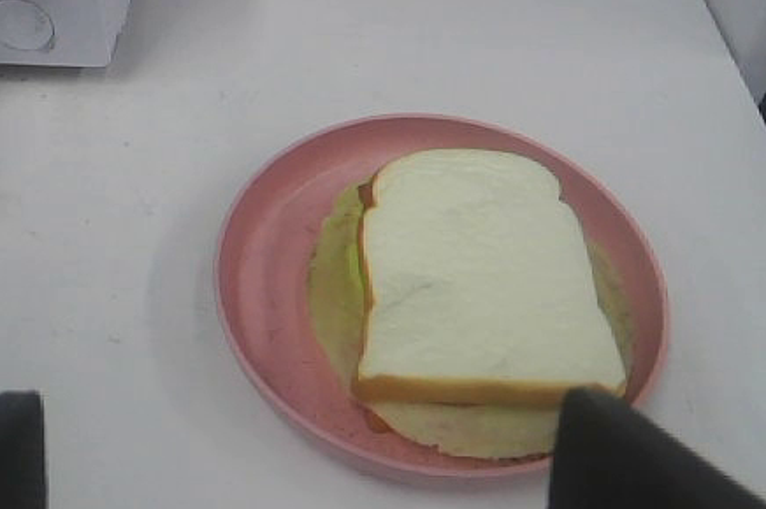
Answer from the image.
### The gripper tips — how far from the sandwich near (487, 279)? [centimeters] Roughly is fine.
About 27 centimeters.

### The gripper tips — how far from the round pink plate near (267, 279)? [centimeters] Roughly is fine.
About 31 centimeters.

